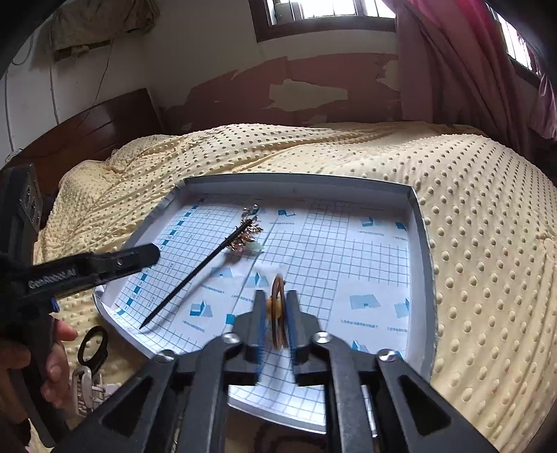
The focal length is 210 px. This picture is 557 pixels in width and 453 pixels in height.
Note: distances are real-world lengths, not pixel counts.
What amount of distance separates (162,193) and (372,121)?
863 millimetres

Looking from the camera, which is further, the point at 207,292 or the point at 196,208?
the point at 196,208

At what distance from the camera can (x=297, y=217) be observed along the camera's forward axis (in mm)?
255

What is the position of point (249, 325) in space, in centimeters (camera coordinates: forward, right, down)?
(9.0, -1.1, 3.6)

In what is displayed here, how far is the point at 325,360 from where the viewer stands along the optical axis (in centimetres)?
6.9

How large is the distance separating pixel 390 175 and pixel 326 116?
0.765m

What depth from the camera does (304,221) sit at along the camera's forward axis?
248mm

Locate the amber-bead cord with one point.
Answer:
[277,307]

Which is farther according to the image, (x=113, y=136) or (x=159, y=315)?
(x=113, y=136)

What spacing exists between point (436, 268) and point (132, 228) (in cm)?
43.8

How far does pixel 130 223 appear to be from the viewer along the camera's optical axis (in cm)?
31.7

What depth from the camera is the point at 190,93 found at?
99.0cm

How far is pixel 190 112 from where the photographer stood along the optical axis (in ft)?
3.560

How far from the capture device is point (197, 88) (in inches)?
37.64

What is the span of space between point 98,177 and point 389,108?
1.170 meters

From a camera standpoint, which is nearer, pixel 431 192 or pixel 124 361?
pixel 124 361

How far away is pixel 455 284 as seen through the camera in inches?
5.90

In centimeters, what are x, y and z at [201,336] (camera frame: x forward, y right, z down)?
(17.7, -6.8, 8.6)
